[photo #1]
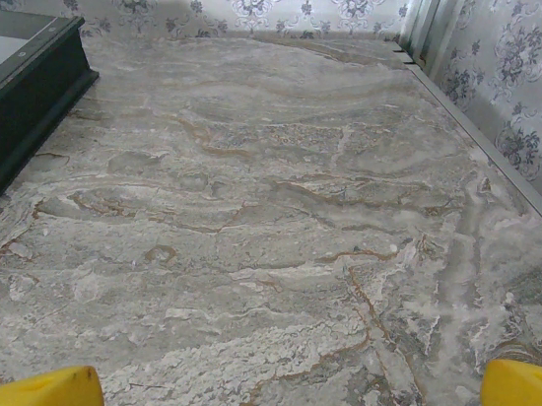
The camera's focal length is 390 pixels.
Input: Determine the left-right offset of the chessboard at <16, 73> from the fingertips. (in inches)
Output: The TCP must translate sideways to align with the chessboard at <16, 73>, by 6.1 inches left.
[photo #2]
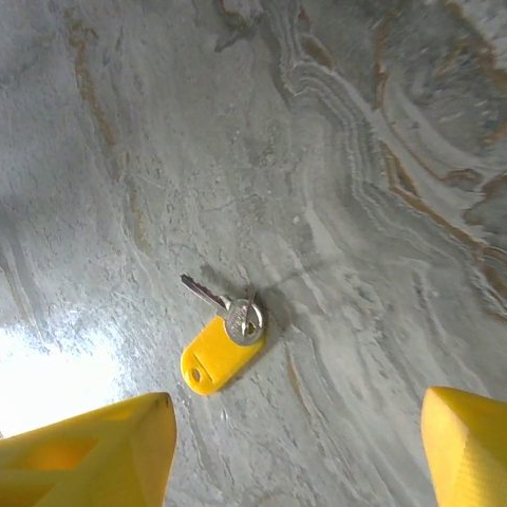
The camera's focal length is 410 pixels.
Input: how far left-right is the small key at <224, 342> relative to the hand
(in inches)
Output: Measured sideways from the fingers, the position of the small key at <224, 342> is 1.1 inches left.
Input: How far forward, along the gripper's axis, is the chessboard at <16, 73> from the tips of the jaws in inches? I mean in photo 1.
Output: The approach-axis offset between the TCP and the chessboard at <16, 73> is 6.5 inches.
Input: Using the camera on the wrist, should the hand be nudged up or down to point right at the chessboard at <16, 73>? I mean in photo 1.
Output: Seen from the hand camera, aiming at the chessboard at <16, 73> calls for a shift up.
